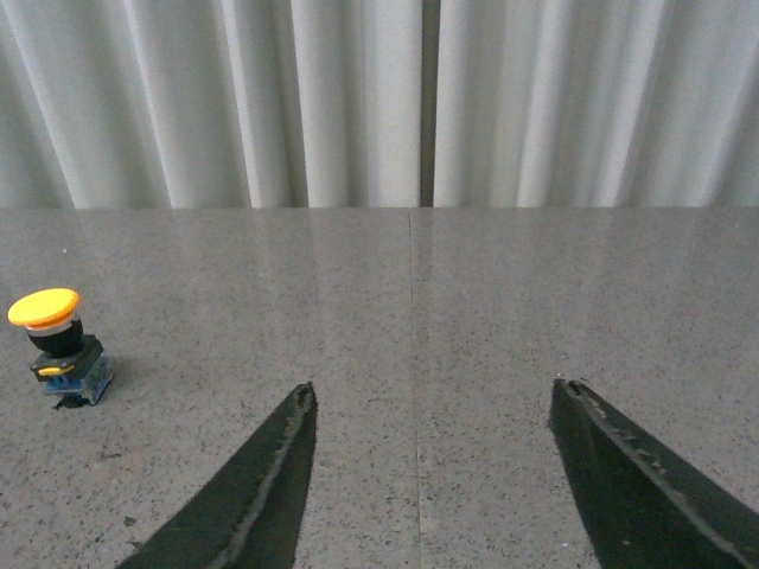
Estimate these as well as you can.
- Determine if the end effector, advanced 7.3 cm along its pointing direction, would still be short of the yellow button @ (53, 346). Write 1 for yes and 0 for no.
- 1
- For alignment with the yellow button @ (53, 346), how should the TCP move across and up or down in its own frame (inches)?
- 8.5 in to the left / 4.4 in down
